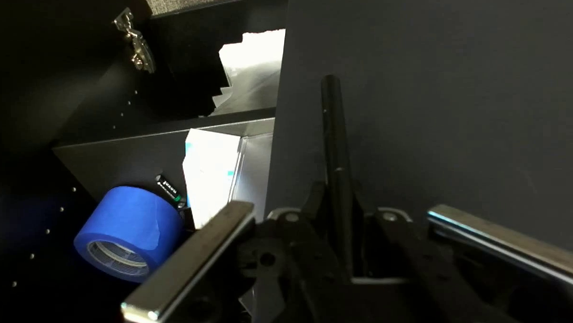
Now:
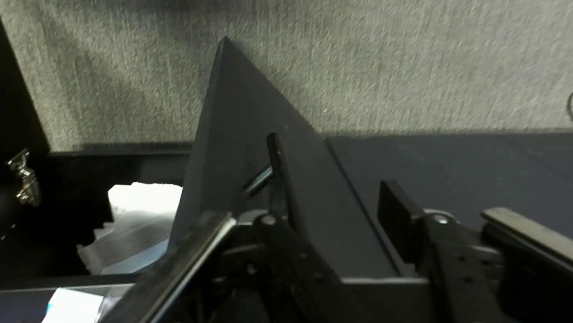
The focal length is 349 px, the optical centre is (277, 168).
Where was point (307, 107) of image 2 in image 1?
out of view
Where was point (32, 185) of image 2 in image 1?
[144, 49]
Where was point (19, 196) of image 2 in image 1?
[134, 61]
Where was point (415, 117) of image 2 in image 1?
out of view
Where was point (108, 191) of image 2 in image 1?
[219, 51]
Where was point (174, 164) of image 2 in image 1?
[284, 5]
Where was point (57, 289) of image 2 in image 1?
[190, 130]
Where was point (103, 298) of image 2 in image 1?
[240, 138]
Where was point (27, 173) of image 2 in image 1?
[135, 35]
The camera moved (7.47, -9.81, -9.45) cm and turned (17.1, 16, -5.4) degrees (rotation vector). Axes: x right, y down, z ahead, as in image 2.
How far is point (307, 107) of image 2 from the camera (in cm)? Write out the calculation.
Same point in image 1: out of view, so can't triangulate
Estimated depth ≈ 92.5 cm
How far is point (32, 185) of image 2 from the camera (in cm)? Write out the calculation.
Same point in image 1: (144, 49)
Lens distortion: small
Corrected for the turn = (144, 49) rotated by (-17.1, -16, 5.4) degrees = (38, 131)
Disparity in y = 131 − 185 = -54 px
Pixels from centre = 131 − 168 = -37 px
Depth = (focal length × move down − pixels from centre × move ahead) / disparity = (349 × (-9.81) − (-37) × (-9.45)) / (-54) = (-3423.69 − 349.65) / (-54) = -3773.34 / (-54) = 69.9 cm
